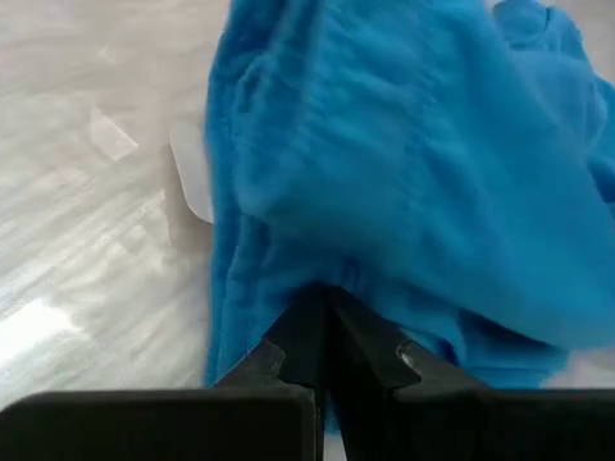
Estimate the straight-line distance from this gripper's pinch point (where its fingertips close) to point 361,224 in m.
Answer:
0.027

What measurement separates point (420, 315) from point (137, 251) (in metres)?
0.086

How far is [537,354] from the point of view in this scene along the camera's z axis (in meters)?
0.146

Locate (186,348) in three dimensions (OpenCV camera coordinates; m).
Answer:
(-0.033, 0.032, 0.110)

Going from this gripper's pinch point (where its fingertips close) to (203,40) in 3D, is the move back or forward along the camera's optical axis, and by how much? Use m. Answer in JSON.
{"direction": "forward", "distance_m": 0.050}

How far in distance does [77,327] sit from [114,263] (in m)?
0.019

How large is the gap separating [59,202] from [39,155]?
16 mm

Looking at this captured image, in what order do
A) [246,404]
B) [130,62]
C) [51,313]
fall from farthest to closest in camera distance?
[130,62] → [51,313] → [246,404]

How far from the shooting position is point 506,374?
14.0cm

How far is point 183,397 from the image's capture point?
3.5 centimetres

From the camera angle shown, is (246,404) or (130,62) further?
(130,62)

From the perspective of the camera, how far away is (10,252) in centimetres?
9.6

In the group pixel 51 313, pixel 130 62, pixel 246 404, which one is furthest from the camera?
pixel 130 62

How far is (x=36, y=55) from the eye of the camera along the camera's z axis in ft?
0.398

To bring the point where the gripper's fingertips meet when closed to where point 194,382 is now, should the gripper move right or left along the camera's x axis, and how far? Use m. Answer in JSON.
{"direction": "left", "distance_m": 0.034}

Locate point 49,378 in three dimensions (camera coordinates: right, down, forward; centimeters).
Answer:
(-6.0, 3.4, 9.1)

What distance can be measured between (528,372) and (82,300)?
141 mm

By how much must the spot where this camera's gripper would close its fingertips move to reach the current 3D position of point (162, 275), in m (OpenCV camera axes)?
(-0.044, -0.007, 0.005)

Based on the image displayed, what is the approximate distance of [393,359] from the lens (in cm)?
6.8

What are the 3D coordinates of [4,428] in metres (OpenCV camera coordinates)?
(-0.027, 0.018, 0.035)

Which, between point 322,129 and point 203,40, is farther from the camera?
point 203,40

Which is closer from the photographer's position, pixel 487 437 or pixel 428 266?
pixel 487 437

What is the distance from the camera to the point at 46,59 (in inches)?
4.82

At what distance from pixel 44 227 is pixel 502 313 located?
13.7 cm

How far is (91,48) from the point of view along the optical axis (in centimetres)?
13.2

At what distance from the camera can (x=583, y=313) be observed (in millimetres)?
139

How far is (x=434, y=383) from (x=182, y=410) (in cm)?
3.9
